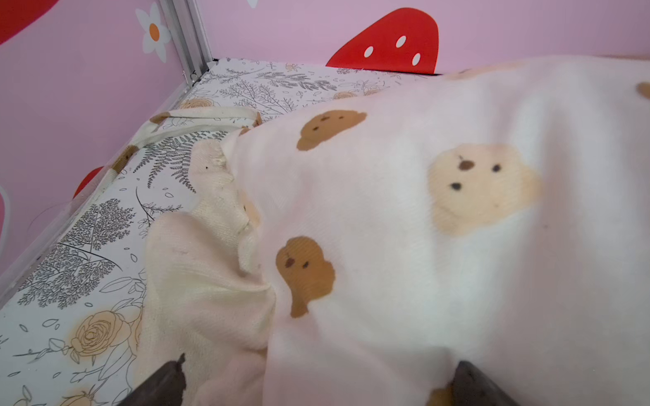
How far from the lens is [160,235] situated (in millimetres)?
183

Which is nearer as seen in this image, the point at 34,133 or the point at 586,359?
the point at 586,359

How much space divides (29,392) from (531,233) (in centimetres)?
25.4

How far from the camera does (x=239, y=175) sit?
0.611 feet

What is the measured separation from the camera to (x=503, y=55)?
1.153 feet

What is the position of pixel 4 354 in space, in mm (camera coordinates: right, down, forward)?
(-192, 85, 162)

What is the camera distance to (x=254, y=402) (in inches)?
5.02

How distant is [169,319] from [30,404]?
0.258ft

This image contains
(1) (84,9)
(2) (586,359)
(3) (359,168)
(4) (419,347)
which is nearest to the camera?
(2) (586,359)

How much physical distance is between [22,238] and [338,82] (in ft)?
1.14

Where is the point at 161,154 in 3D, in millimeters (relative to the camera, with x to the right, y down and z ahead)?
(-159, -44, 270)

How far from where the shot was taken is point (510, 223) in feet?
0.30

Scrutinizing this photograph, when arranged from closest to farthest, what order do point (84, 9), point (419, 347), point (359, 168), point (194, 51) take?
point (419, 347) < point (359, 168) < point (84, 9) < point (194, 51)

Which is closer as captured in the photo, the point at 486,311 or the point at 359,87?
the point at 486,311

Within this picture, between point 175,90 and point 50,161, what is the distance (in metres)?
0.19

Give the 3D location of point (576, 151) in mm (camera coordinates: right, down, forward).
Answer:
(80, -15, 89)

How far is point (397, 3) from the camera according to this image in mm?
333

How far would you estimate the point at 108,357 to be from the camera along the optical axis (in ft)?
0.52

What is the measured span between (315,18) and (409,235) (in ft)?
1.15

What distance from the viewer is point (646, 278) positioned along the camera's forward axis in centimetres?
7.1

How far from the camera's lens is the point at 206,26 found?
39.5cm

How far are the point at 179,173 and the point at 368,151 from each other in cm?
20.2

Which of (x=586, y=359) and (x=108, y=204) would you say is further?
(x=108, y=204)
